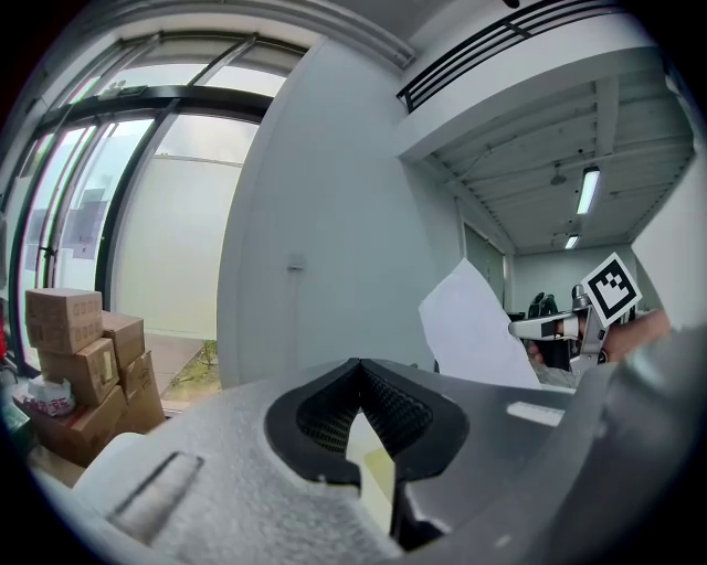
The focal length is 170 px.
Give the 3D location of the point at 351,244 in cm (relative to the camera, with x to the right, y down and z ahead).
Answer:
(-2.8, -22.2, 102.6)

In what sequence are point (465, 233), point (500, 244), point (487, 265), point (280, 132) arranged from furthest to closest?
1. point (500, 244)
2. point (487, 265)
3. point (465, 233)
4. point (280, 132)

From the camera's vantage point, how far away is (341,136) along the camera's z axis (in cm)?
103.1

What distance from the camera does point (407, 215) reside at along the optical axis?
132.8 cm

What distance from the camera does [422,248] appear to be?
1409 millimetres

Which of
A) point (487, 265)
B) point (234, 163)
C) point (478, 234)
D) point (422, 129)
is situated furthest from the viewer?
point (487, 265)

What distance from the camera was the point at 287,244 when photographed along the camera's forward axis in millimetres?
822

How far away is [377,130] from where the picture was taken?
123.5 centimetres

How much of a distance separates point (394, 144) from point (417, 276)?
1312mm

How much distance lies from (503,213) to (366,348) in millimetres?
3506

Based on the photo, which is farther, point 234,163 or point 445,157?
point 445,157

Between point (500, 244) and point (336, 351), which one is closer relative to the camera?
point (336, 351)

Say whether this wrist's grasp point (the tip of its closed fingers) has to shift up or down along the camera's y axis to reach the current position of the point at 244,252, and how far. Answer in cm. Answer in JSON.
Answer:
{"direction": "up", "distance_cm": 18.6}

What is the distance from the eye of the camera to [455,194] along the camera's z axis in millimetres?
1884

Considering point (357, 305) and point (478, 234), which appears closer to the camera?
point (357, 305)

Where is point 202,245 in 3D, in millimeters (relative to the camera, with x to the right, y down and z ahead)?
(-958, -215, 813)

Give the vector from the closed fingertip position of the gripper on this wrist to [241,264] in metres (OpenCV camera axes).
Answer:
(-0.550, -0.127, 0.585)

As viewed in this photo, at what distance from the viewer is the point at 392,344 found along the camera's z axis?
116.2 centimetres

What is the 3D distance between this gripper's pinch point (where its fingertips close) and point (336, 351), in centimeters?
90.6

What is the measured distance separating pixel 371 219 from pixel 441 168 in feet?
4.241

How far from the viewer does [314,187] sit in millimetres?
908

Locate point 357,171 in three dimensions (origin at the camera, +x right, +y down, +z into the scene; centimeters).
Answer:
(0.7, -78.5, 108.3)

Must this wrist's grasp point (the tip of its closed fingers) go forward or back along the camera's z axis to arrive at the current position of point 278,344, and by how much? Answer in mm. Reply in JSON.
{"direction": "forward", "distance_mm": 656}

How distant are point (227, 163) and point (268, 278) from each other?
0.983 metres

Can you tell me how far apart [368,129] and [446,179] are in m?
1.063

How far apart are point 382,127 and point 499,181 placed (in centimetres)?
178.5

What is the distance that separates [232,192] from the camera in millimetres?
906
